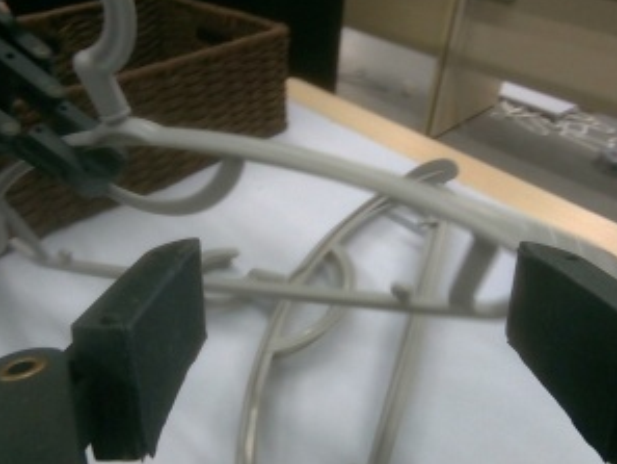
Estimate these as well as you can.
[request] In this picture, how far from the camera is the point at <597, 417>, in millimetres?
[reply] Maybe 73 mm.
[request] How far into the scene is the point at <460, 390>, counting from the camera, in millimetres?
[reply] Depth: 300 mm.
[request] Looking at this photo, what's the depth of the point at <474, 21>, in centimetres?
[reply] Roughly 161.6 cm from the viewpoint.
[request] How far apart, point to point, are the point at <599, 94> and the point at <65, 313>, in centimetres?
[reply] I'd say 163.6 cm.
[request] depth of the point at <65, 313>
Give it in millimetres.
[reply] It's 342 mm away.
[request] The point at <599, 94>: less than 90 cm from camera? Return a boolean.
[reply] false
